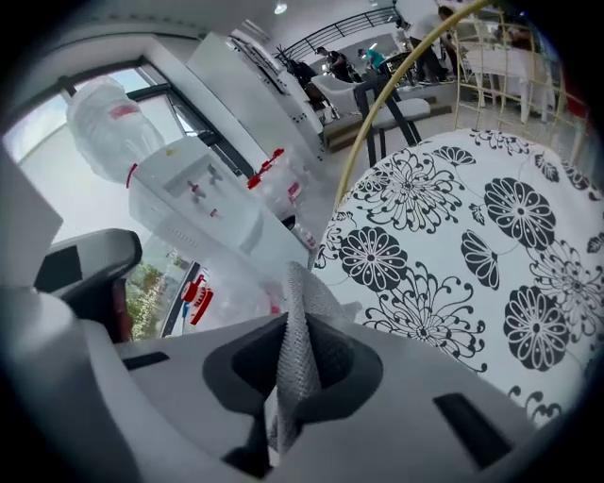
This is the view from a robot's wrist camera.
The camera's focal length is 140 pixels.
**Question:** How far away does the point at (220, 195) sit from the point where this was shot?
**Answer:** 18.4 in

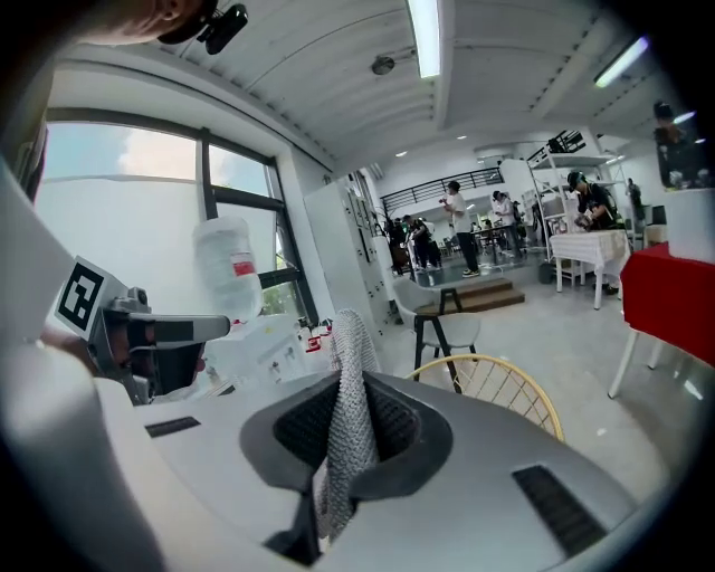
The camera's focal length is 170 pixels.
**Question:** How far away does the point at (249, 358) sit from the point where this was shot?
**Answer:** 21.8 in

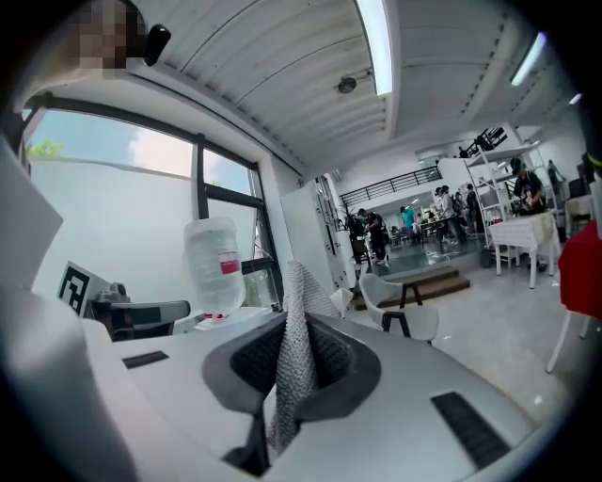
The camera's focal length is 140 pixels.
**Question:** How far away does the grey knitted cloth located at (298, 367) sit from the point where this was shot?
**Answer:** 2.9 in

